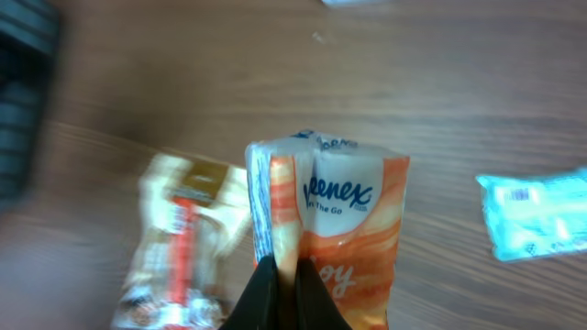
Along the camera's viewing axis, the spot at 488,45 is 31.1 cm out.
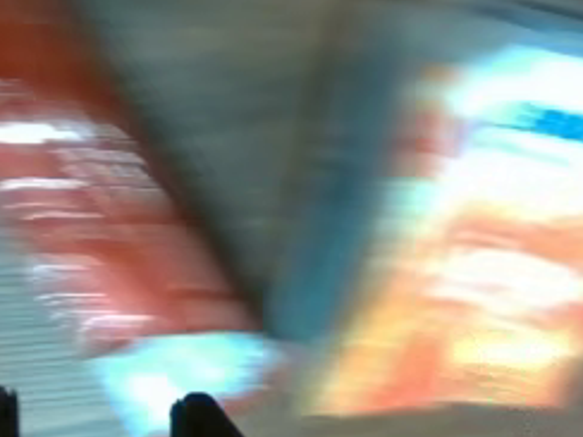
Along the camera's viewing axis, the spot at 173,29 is 12.2 cm out.
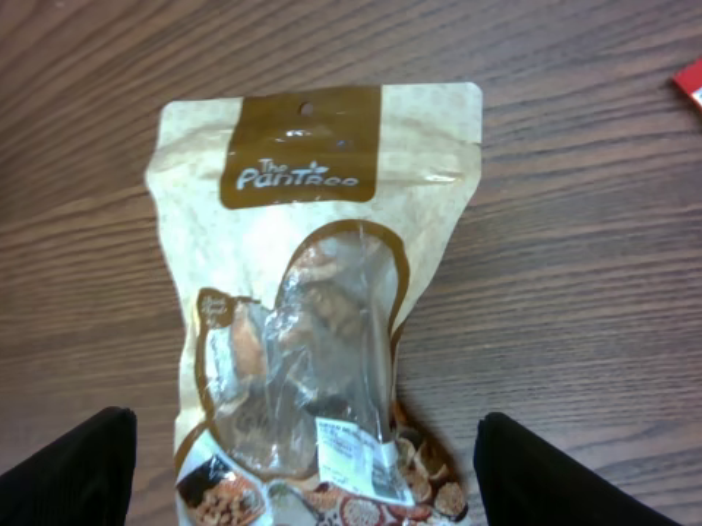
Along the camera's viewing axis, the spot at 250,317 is 21.6 cm out.
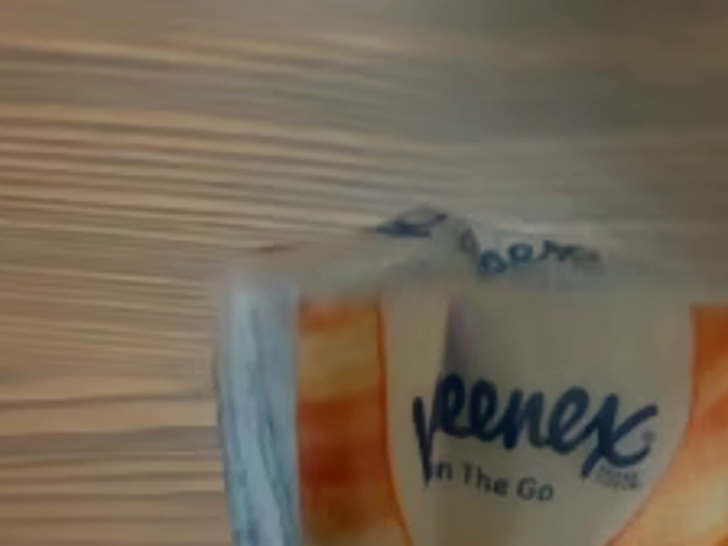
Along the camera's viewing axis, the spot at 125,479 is 30.9 cm out.
